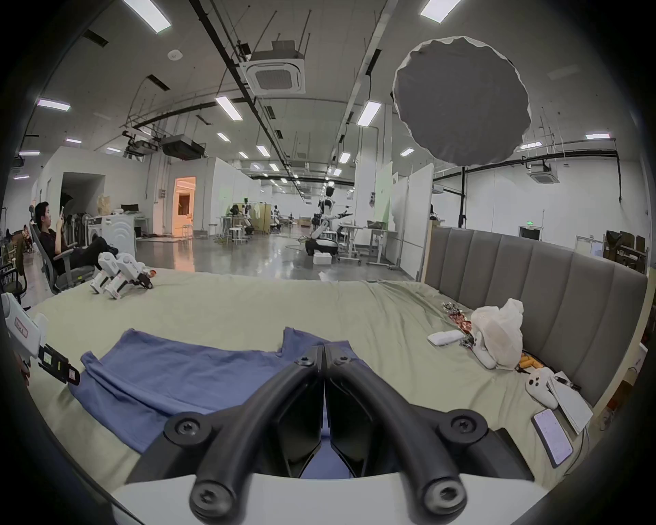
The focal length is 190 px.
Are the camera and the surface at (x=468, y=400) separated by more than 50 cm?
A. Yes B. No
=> B.
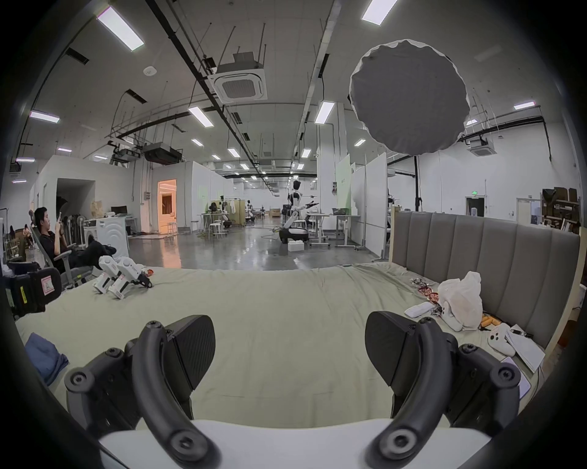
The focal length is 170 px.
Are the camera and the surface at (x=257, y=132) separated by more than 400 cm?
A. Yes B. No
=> A.
